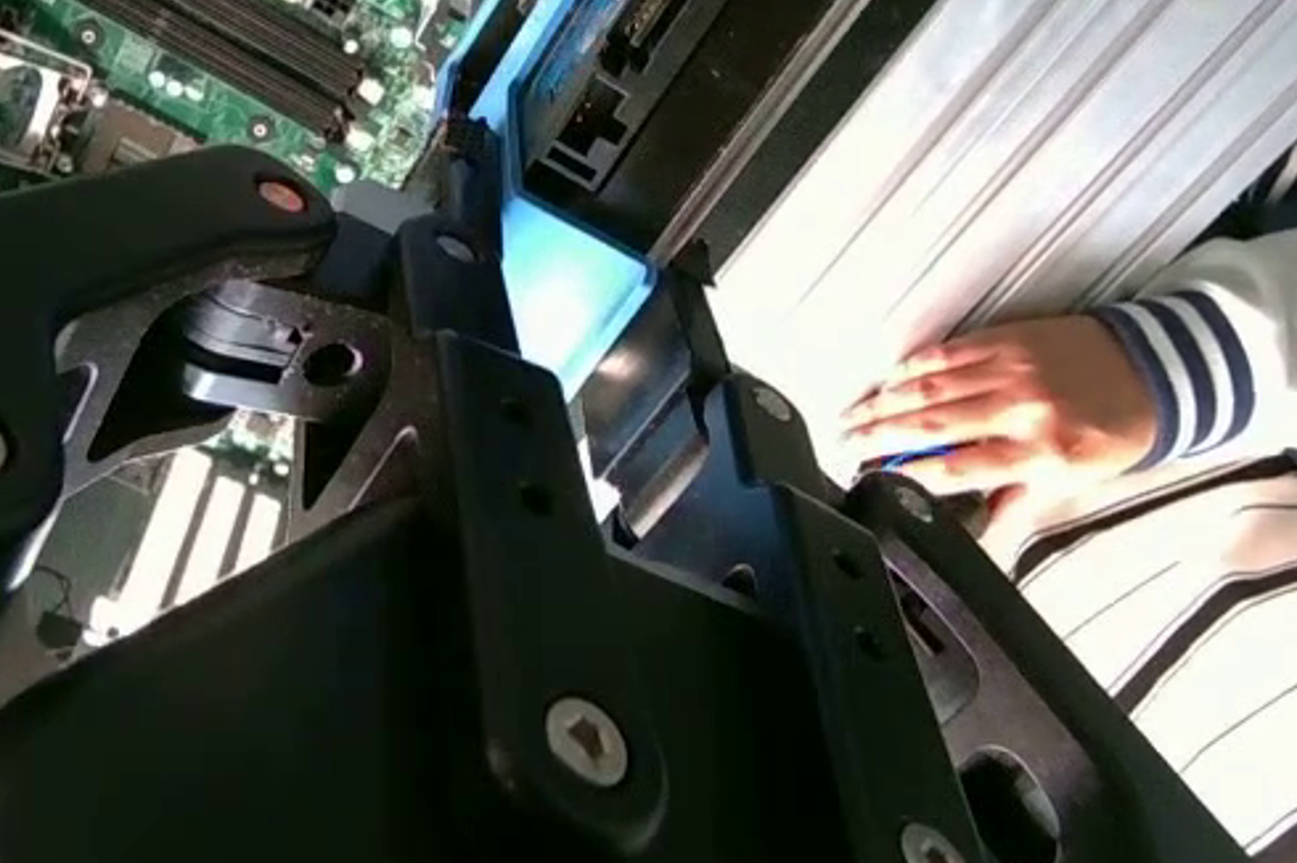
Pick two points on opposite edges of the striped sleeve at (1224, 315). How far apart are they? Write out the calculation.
Physical size ≈ 9.6 cm
Endpoints: (1220, 242), (1233, 448)
Apparent size = √((1233 - 1220)² + (448 - 242)²) = 206 px
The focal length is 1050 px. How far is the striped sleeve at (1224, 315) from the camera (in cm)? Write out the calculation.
Distance = focal length × physical size / apparent size = 1050 × 9.6 / 206 = 48.9 cm
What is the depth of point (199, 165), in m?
0.10
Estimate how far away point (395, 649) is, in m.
0.07
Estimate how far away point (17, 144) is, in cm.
42.8
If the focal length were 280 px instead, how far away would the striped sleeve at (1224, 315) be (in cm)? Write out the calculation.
Distance = focal length × physical size / apparent size = 280 × 9.6 / 206 = 13.0 cm
